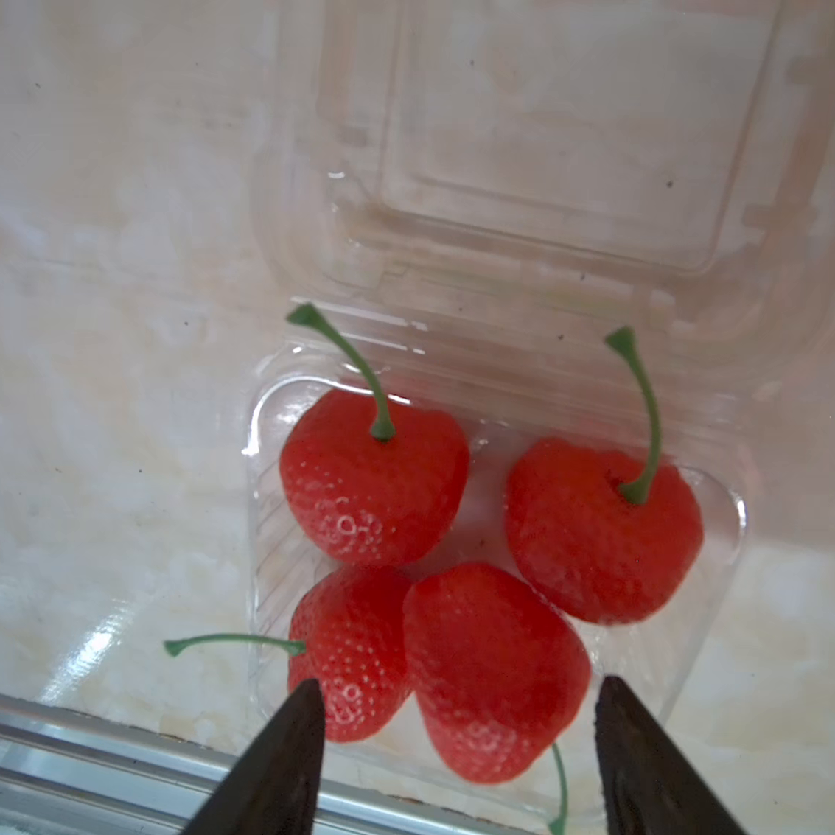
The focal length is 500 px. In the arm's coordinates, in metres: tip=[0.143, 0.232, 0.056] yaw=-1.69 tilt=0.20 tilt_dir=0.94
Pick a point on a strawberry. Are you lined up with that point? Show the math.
Strawberry: pixel (498, 661)
Going straight down, the gripper lands at: (457, 694)
Error right in the image ≈ 0.007 m
Error up in the image ≈ 0.005 m
Image right, in the arm's axes = (cos(yaw), sin(yaw)) = (cos(-1.69), sin(-1.69)) = (-0.119, -0.993)
Image up, in the arm's axes = (-sin(yaw), cos(yaw)) = (0.993, -0.119)
Move = error right × image right + error up × image up = 0.007 × (-0.119, -0.993) + 0.005 × (0.993, -0.119) = (0.004, -0.008) m
Goal = tip + move = (0.143, 0.232) + (0.004, -0.008) = (0.147, 0.224) m
Length of the move = √(0.004² + (-0.008)²) = 0.009 m
Lined up (within 0.02 m)? 0.009 < 0.02, so yes
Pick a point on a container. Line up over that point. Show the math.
Container: pixel (537, 173)
Going straight down, the gripper lands at: (457, 694)
Error right in the image ≈ 0.009 m
Error up in the image ≈ 0.092 m
Image right, in the arm's axes = (cos(yaw), sin(yaw)) = (cos(-1.69), sin(-1.69)) = (-0.119, -0.993)
Image up, in the arm's axes = (-sin(yaw), cos(yaw)) = (0.993, -0.119)
Move = error right × image right + error up × image up = 0.009 × (-0.119, -0.993) + 0.092 × (0.993, -0.119) = (0.090, -0.020) m
Goal = tip + move = (0.143, 0.232) + (0.090, -0.020) = (0.233, 0.212) m
Length of the move = √(0.090² + (-0.020)²) = 0.092 m
Lined up before the move (within 0.02 m)? 0.092 ≥ 0.02, so no
